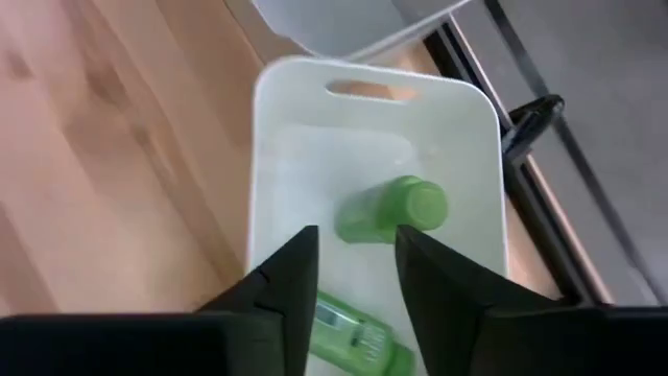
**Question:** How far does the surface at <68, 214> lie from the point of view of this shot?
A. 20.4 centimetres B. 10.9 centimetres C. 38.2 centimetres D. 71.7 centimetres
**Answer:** A. 20.4 centimetres

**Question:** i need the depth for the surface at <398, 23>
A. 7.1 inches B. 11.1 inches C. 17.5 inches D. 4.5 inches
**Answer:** B. 11.1 inches

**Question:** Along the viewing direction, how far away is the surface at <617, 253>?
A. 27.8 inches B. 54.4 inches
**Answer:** B. 54.4 inches

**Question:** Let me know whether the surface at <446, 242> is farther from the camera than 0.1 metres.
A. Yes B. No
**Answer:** A. Yes

